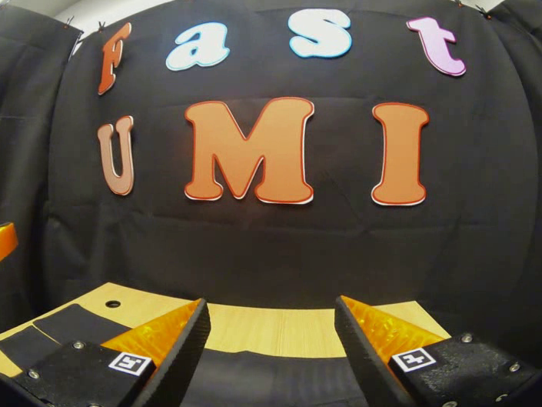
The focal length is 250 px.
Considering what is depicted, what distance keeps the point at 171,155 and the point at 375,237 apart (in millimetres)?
621

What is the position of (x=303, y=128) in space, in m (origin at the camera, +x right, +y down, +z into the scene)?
(0.081, -0.210, 0.586)

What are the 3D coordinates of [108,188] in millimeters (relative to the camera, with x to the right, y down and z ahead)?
(-581, -57, 748)

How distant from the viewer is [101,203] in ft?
2.485

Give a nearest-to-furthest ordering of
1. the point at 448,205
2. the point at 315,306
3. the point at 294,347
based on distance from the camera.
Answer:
the point at 294,347 → the point at 448,205 → the point at 315,306

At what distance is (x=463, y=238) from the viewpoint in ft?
1.923

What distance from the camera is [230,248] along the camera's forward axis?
2.188ft

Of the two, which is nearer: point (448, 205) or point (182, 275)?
point (448, 205)

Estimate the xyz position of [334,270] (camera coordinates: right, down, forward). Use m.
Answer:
(0.175, 0.210, 0.643)

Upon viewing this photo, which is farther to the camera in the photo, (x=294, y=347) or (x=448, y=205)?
(x=448, y=205)

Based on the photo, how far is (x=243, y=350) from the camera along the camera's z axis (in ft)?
1.602

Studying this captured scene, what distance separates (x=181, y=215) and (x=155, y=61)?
1.911ft

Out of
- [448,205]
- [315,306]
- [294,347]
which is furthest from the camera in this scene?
[315,306]

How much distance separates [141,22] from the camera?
600 mm

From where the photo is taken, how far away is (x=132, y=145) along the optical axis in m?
0.682

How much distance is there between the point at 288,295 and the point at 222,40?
0.893 meters

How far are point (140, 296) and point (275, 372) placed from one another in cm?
56.8

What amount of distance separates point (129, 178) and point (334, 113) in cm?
65.8

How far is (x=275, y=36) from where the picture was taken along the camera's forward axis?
567 mm

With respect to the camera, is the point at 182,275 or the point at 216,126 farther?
the point at 182,275

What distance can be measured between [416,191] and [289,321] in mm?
528

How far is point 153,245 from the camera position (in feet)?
2.335

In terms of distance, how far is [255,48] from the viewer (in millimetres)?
581
